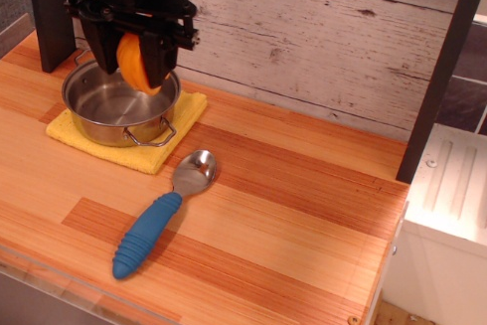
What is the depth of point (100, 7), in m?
0.411
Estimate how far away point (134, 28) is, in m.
0.401
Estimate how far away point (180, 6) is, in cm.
37.4
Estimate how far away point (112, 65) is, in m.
0.442
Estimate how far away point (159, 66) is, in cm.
40.3
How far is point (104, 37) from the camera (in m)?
0.420
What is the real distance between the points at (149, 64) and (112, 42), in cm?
4.2
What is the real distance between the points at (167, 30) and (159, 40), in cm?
1.0
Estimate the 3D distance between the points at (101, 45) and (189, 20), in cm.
7.5
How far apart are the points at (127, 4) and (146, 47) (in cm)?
3.0
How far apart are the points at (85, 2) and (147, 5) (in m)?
0.052
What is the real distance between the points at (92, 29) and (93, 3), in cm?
1.7
